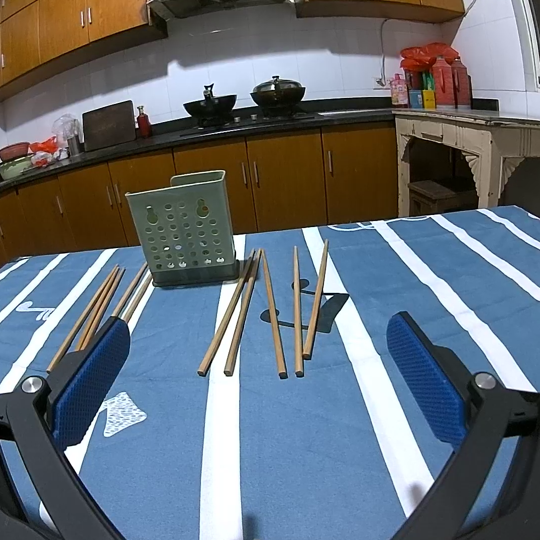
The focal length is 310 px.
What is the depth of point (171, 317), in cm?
36.1
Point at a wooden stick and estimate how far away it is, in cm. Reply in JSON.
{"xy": [322, 270], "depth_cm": 42.2}
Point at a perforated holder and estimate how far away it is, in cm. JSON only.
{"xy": [183, 222], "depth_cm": 39.7}
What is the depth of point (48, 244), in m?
1.70
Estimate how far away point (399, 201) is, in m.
1.54
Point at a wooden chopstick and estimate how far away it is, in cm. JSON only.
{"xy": [255, 263], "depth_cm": 46.2}
